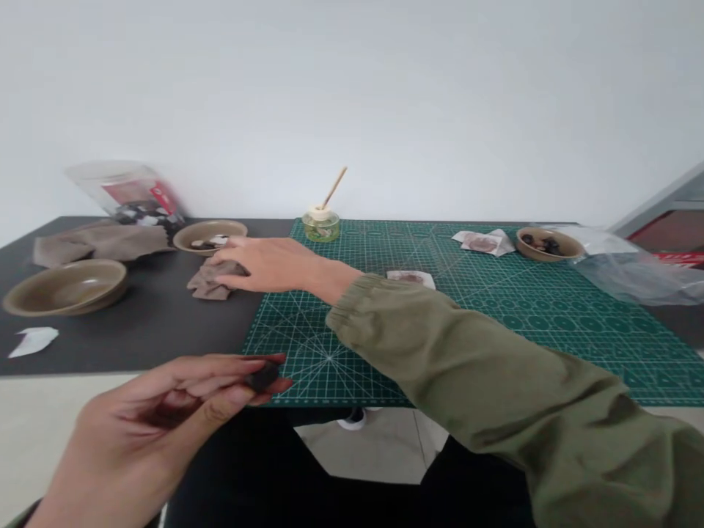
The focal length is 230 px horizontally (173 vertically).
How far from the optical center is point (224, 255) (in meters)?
0.284

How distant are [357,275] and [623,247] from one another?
0.552 m

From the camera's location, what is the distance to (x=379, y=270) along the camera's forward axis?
398 mm

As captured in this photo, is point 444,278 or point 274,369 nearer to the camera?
point 274,369

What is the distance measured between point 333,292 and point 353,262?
0.644 ft

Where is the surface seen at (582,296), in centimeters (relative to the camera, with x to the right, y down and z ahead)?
(37.6, 7.1, 36.3)

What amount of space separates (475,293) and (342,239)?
275 millimetres

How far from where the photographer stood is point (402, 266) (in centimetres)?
40.9

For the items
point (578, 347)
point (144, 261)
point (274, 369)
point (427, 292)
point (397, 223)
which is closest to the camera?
point (274, 369)

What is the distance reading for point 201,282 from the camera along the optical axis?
1.110 feet

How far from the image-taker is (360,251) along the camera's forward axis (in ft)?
1.445

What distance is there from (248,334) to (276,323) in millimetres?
37

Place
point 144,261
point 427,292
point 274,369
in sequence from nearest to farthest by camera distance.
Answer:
point 274,369 → point 427,292 → point 144,261

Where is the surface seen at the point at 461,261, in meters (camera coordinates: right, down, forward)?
(0.206, -0.006, 0.427)

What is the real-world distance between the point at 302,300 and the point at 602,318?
44.7 centimetres

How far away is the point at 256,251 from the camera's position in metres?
0.264

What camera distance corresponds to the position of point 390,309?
0.195 meters

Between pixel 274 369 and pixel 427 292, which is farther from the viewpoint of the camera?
pixel 427 292

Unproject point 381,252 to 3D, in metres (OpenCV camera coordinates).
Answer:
(0.057, -0.031, 0.440)

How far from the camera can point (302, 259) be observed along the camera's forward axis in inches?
10.05

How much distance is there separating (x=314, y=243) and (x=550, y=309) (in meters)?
0.420

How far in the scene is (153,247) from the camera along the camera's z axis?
395 mm
